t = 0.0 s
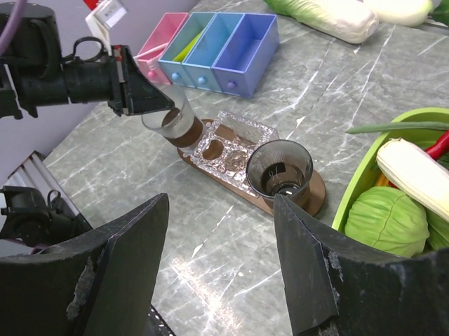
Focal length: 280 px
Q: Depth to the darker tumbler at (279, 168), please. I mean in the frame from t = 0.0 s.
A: 39.4 cm.
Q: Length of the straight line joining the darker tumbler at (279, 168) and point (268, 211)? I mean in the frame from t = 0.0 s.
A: 8.3 cm.
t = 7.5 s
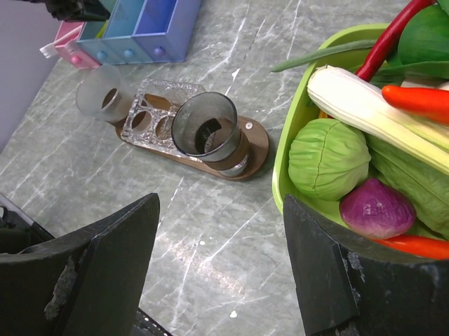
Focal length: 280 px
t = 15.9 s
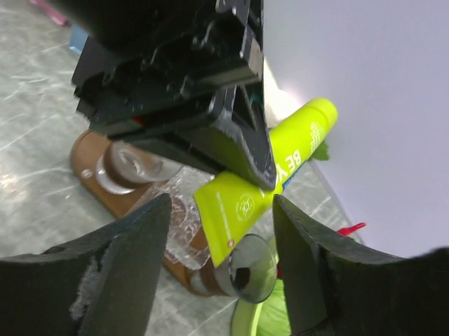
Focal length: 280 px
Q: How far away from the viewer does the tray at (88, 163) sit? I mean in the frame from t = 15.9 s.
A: 35.7 cm.
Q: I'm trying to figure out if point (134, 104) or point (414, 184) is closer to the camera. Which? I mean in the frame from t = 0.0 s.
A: Point (414, 184).
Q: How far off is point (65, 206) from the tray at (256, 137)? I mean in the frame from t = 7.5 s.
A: 40.3 cm.
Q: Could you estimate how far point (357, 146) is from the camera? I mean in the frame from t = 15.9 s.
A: 68.9 cm.
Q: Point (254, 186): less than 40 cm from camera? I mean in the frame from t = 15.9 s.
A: Yep.
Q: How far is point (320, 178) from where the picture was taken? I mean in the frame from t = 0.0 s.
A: 43.2 cm.
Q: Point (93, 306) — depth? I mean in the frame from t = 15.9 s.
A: 6.7 cm.
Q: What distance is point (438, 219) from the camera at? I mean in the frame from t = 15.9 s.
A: 67.4 cm.
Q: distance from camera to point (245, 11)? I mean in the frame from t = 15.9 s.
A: 7.6 cm.
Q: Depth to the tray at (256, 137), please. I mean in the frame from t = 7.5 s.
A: 40.9 cm.
